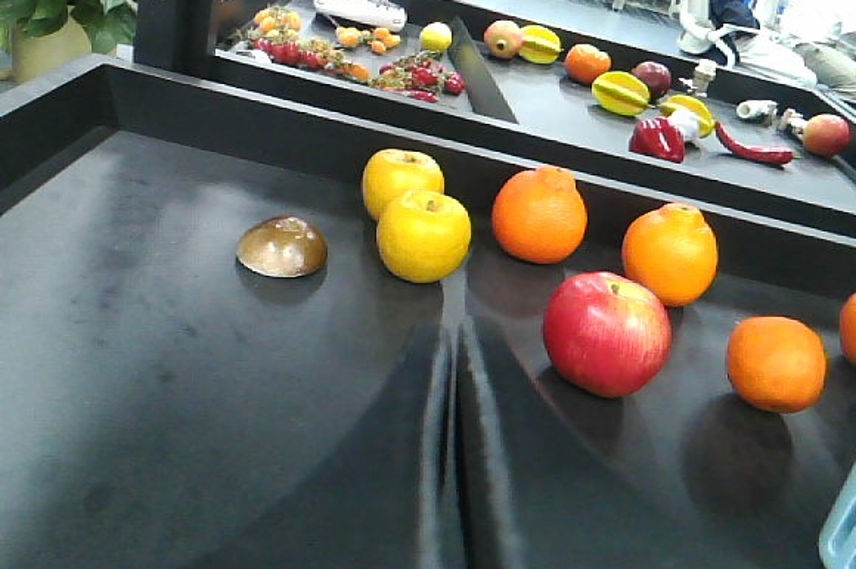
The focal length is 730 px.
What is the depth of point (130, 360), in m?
0.470
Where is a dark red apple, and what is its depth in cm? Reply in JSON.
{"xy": [824, 130], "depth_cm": 133.2}
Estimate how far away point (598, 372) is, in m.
0.533
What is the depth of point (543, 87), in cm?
134.2
